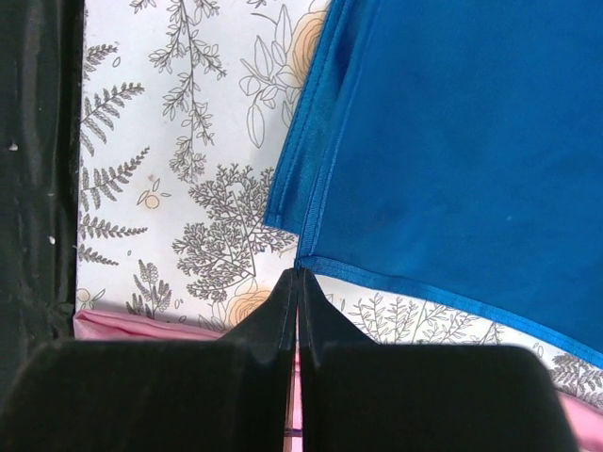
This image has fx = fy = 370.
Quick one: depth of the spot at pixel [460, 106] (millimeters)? Somewhere near 174 mm.
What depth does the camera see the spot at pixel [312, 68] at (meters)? Its depth is about 0.168 m.
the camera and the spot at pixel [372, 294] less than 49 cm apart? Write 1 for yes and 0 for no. 1
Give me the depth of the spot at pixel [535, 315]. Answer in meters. The camera is 0.212 m from the spot at pixel [535, 315].
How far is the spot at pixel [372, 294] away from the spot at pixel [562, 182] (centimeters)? Roughly 11.3 cm in a straight line.
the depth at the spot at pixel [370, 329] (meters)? About 0.222 m from the camera.
